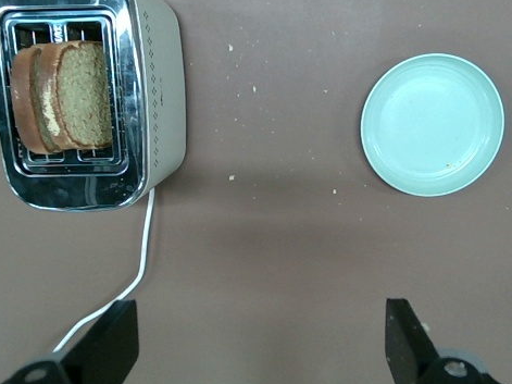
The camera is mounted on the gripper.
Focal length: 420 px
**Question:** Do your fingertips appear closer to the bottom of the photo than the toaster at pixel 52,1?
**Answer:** Yes.

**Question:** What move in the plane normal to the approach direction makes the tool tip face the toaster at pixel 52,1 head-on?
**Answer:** Left: 22.0 cm, up: 18.3 cm.

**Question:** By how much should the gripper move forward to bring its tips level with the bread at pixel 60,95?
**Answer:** About 22.3 cm.

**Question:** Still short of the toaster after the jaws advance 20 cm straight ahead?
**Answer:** Yes.

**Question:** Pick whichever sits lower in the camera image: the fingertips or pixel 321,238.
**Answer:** The fingertips.

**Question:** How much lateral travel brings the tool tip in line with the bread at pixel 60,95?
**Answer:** Left: 19.8 cm.

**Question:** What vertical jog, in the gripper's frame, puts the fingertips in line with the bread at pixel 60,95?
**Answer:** Up: 9.1 cm.

